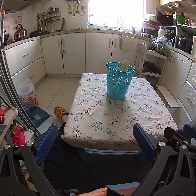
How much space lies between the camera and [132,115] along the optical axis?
1.249 feet

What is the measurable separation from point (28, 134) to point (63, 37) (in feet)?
4.199

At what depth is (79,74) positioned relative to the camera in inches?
56.94

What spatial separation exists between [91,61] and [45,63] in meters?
0.805

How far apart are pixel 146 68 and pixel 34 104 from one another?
4.847 feet

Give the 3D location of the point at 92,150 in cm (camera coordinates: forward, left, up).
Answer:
(63.0, 4.1, -40.4)

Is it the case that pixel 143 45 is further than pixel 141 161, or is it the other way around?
pixel 143 45

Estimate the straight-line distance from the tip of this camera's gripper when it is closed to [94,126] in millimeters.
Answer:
210

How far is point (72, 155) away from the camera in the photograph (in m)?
0.271

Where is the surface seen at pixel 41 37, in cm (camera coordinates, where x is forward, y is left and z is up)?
(102.7, 87.0, 95.0)

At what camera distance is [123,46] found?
102.0 centimetres

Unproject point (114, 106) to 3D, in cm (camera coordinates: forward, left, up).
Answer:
(42.4, -7.8, -3.9)

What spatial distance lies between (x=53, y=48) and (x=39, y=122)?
1089mm

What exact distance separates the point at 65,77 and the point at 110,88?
1242 mm

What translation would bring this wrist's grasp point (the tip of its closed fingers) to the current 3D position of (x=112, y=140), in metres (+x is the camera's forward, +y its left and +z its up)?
(0.157, -0.053, -0.107)

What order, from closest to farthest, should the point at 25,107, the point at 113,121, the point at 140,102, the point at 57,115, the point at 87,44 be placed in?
1. the point at 113,121
2. the point at 140,102
3. the point at 25,107
4. the point at 57,115
5. the point at 87,44

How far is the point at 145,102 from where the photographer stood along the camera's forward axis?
0.459 meters

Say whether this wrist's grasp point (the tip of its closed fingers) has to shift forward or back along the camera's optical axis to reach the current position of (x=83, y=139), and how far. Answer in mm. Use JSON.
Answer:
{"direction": "forward", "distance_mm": 154}

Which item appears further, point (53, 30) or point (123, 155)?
point (53, 30)

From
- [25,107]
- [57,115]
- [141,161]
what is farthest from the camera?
[57,115]

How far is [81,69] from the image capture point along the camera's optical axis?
1391 mm

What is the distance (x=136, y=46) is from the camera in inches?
42.28

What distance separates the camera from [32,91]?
0.793 m

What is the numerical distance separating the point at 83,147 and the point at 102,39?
1243 millimetres

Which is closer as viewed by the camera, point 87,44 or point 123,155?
point 123,155

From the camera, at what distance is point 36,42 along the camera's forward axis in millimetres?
968

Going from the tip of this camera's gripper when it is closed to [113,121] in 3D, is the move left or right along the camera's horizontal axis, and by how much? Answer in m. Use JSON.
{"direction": "right", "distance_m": 0.065}
